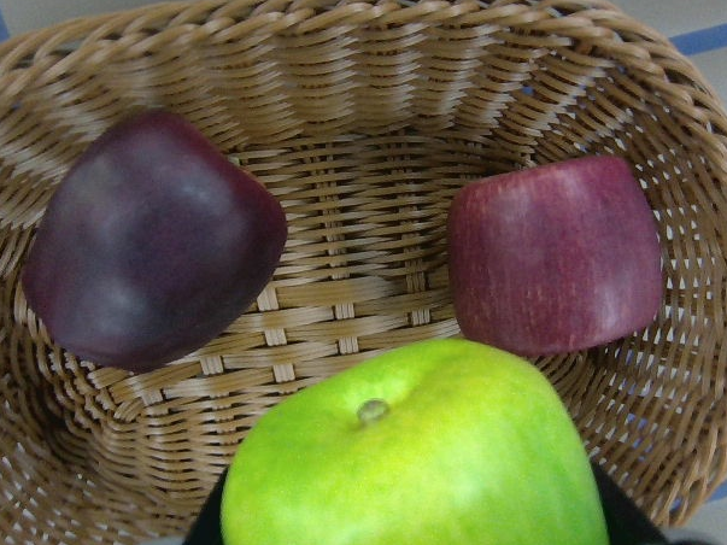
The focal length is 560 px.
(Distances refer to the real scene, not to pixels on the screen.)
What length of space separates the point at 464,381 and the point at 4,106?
6.56 inches

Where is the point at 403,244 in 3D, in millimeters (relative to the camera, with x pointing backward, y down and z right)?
(-252, -13, 18)

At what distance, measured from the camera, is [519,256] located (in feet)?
0.64

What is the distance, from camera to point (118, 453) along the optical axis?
0.843 feet

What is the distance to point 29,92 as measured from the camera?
180 mm

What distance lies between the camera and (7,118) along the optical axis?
18.4 cm

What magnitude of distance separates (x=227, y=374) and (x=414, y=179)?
0.401ft

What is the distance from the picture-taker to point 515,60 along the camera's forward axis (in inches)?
8.21

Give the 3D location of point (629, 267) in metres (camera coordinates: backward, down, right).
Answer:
(-0.190, -0.002, 0.090)

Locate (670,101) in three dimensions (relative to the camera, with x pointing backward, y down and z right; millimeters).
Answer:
(-201, -61, 110)

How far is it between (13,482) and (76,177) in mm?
145

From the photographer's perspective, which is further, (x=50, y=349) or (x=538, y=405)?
(x=50, y=349)

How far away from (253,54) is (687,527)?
327 mm

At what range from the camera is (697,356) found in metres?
0.24

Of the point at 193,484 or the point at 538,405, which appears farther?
the point at 193,484

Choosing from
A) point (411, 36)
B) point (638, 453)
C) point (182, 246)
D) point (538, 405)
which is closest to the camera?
point (538, 405)

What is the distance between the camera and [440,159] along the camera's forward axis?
0.25 metres

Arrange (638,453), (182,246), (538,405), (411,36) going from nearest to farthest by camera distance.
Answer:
(538,405)
(182,246)
(411,36)
(638,453)

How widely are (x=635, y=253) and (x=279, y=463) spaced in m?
0.14

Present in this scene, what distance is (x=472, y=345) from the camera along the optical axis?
142 millimetres

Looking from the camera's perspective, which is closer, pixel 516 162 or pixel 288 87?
pixel 288 87

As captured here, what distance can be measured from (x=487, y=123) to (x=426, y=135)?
27mm

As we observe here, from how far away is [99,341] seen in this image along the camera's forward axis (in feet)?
0.57
